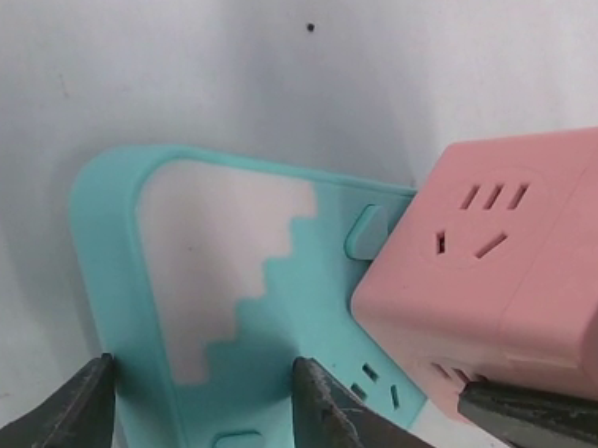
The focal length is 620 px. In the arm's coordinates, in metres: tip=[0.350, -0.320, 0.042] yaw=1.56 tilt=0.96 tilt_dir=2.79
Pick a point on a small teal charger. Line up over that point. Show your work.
Small teal charger: pixel (223, 263)
Going straight down, the gripper lands at: (201, 374)
Offset right in the picture ~ -0.002 m
Offset up in the picture ~ 0.025 m
Picture right, in the arm's axes = (cos(yaw), sin(yaw)) = (cos(1.56), sin(1.56)) = (0.011, 1.000)
Picture up, in the arm's axes = (-sin(yaw), cos(yaw)) = (-1.000, 0.011)
Move = offset right * picture right + offset up * picture up = -0.002 * (0.011, 1.000) + 0.025 * (-1.000, 0.011) = (-0.025, -0.002) m
Target = tip + move = (0.350, -0.320) + (-0.025, -0.002) = (0.325, -0.322) m
Distance to move = sqrt((-0.025)**2 + (-0.002)**2) = 0.025 m
Lined up to begin with (within 0.02 m)? 0.025 >= 0.02, so no
